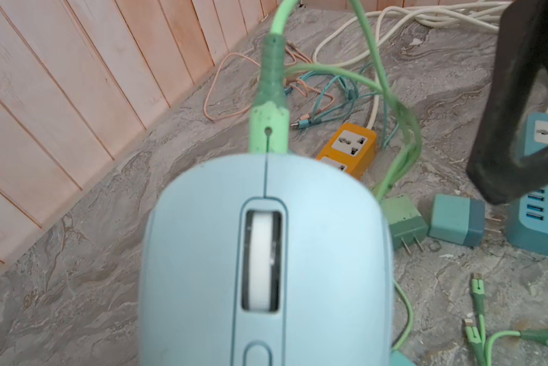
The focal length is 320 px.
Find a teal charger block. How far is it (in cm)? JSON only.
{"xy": [458, 214], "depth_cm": 31.9}
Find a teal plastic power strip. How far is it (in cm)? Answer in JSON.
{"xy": [544, 228], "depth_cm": 29.1}
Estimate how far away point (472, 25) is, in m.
0.537
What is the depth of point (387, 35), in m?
0.560
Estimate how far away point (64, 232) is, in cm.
44.6
